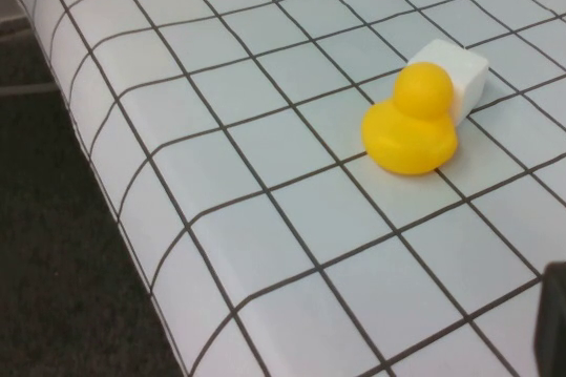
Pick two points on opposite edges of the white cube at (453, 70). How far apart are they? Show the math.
Actual size: about 3.9 cm
Endpoints: (431, 42), (478, 101)
Size in the image = sqrt((478 - 431)^2 + (101 - 42)^2) = 75 px
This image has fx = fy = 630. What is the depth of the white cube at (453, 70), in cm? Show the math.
Depth = focal length * actual size / size in the image = 630 * 3.9 / 75 = 32.8 cm
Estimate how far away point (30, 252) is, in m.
0.958
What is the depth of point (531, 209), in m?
0.291
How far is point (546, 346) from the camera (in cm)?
10.9
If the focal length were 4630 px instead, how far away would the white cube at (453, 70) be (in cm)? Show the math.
Depth = focal length * actual size / size in the image = 4630 * 3.9 / 75 = 240.8 cm
